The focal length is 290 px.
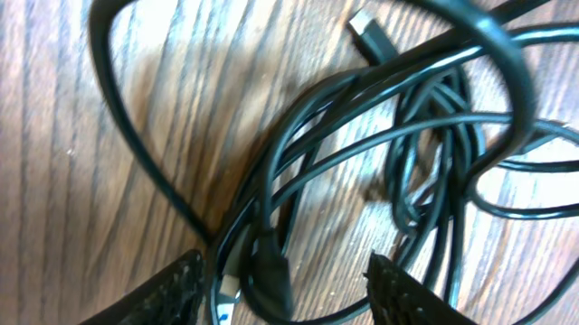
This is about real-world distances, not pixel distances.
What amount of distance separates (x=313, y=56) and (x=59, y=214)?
0.378 feet

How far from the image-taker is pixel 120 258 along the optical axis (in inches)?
4.70

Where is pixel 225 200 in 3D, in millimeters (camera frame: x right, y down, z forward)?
(-27, 16, 124)

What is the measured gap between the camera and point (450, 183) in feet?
0.418

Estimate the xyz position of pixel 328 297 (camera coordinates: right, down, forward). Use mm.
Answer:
(20, 68, 149)

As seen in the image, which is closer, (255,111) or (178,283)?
(178,283)

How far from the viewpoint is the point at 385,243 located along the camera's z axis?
0.489ft

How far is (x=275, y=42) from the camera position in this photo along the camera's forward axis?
0.372 ft

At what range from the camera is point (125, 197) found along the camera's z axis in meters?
0.114

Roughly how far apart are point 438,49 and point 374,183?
71 mm

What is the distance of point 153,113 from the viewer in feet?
0.358

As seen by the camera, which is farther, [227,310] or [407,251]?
[407,251]

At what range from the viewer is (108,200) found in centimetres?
11.3

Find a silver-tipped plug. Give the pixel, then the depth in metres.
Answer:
(362, 20), 0.118 metres

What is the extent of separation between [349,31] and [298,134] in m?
0.047

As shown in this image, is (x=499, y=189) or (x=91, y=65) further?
(x=499, y=189)

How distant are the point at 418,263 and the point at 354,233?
0.145ft

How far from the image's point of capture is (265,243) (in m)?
0.098
